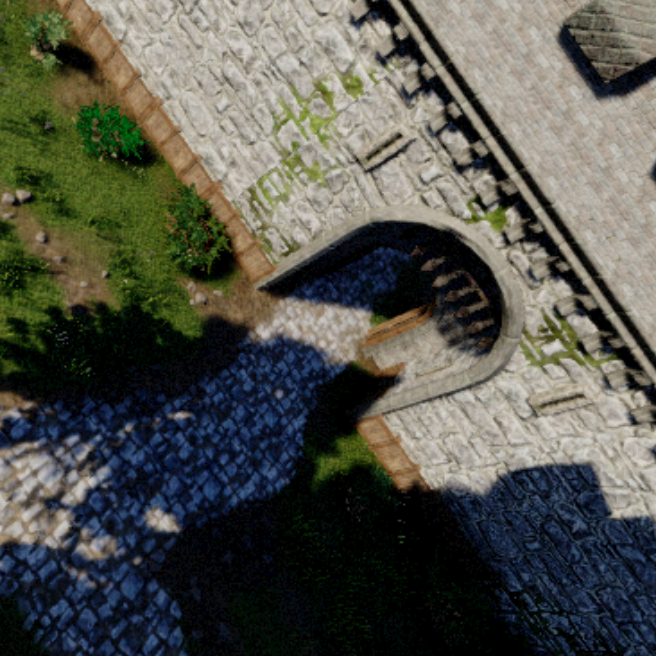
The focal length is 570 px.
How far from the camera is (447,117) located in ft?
40.9

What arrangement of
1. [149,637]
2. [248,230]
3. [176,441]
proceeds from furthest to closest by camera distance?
[248,230] → [176,441] → [149,637]

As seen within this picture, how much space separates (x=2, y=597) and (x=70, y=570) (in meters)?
1.27

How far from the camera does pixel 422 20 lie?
11.3m

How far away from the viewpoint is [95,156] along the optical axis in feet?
47.8

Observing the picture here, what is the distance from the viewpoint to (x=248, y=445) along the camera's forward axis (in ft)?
50.0

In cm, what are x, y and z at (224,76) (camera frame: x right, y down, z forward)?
(-275, -673, 1434)

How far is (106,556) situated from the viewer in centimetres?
1171

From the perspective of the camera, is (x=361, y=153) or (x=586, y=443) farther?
(x=586, y=443)

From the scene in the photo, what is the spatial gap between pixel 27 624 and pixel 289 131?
12.0 m

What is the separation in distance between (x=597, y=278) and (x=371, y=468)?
7977 mm

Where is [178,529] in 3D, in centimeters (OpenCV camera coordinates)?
(-340, 440, 1305)

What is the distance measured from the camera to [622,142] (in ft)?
36.5

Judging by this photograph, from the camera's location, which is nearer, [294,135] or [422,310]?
[294,135]

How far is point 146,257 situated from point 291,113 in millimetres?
5371

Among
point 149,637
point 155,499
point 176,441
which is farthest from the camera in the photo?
point 176,441

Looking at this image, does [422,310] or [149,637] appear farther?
[422,310]

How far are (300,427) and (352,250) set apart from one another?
5.63 metres

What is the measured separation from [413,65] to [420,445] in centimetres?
1066

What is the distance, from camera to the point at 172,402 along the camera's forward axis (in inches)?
550

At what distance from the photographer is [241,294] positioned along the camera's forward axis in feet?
55.2

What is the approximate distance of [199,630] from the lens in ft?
41.0

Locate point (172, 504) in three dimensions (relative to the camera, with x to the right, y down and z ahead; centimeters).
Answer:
(-356, 390, 1314)
